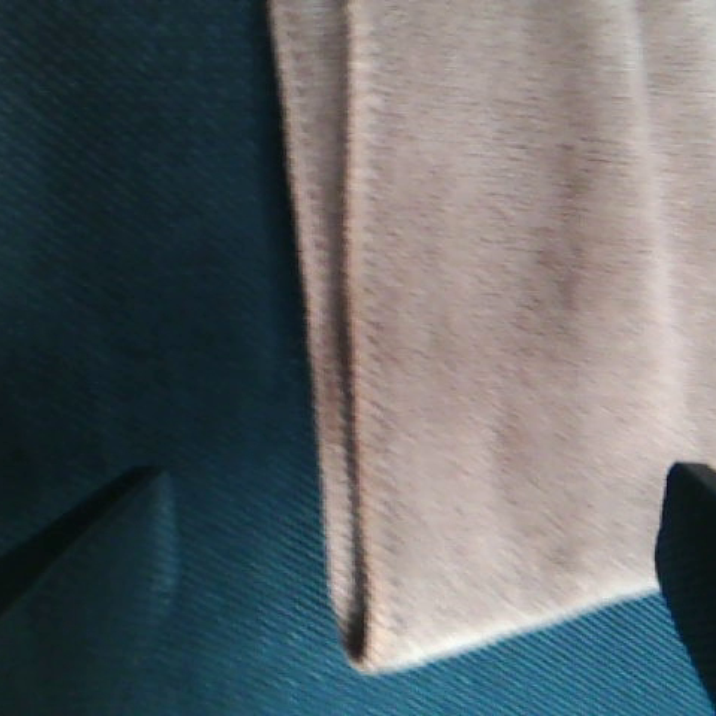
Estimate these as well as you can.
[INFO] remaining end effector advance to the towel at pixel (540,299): 0.046 m
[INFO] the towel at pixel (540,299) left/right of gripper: right
